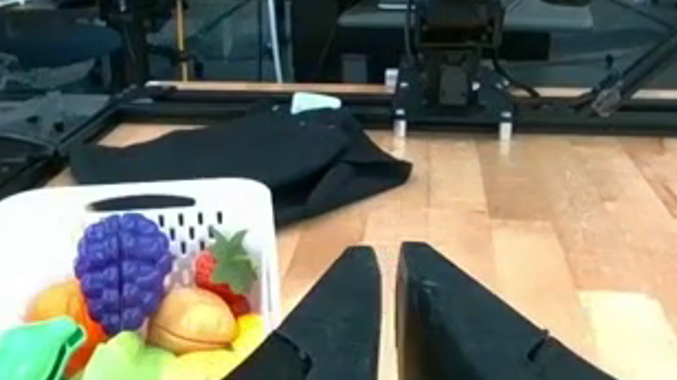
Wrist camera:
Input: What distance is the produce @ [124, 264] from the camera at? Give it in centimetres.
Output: 36.6 cm
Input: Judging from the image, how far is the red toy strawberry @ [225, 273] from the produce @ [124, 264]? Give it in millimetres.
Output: 55 mm
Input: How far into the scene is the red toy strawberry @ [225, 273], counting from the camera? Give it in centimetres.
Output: 39.0 cm
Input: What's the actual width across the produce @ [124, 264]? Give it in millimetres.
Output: 47 mm
